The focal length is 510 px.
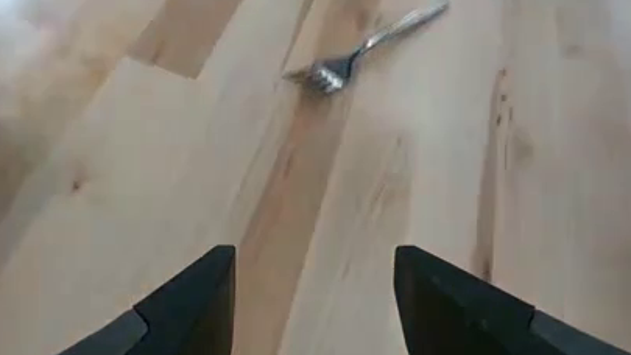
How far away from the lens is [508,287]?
9.72 inches

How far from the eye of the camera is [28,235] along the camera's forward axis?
20.4 cm

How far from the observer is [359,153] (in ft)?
0.901

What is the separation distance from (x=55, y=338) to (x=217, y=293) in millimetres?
136

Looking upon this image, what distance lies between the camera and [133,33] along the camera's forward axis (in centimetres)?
28.9

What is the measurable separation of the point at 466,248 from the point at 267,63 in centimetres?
15.2

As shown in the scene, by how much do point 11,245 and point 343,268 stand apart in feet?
0.472

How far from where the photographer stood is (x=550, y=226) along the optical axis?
27.5cm

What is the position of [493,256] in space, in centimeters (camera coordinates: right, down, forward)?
(8.6, 3.9, 25.5)

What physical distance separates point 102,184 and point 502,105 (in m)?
0.241

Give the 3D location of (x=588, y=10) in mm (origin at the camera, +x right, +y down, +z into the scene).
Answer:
(213, -131, 415)

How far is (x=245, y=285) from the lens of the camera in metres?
0.215

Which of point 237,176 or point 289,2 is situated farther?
point 289,2

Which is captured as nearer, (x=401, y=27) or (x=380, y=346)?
(x=380, y=346)

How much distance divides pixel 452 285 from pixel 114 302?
0.507ft

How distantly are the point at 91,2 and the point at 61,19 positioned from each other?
2.3 cm

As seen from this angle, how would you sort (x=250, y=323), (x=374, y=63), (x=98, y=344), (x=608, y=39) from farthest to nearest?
(x=608, y=39), (x=374, y=63), (x=250, y=323), (x=98, y=344)

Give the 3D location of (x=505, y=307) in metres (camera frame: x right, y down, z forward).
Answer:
(0.028, 0.020, 0.079)

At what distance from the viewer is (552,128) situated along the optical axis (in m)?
0.322

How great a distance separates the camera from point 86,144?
238 mm

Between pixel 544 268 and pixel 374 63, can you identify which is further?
pixel 374 63

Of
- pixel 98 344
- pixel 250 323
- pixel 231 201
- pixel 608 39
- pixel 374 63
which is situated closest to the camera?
pixel 98 344

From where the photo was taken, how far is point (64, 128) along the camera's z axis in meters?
0.240
